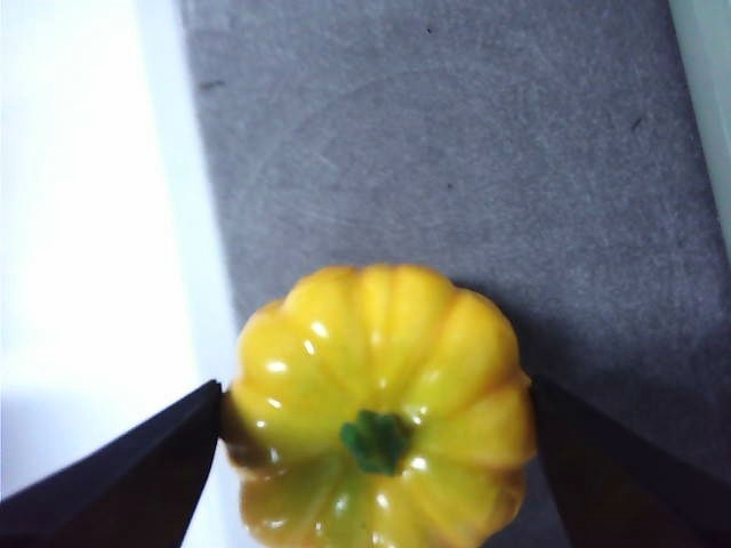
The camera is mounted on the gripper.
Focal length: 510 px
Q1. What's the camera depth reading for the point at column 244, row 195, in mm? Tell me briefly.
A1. In camera coordinates, the point at column 244, row 195 has a depth of 178 millimeters.

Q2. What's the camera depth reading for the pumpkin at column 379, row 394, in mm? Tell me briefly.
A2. In camera coordinates, the pumpkin at column 379, row 394 has a depth of 104 millimeters.

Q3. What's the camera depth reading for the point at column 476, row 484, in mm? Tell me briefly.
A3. In camera coordinates, the point at column 476, row 484 has a depth of 102 millimeters.

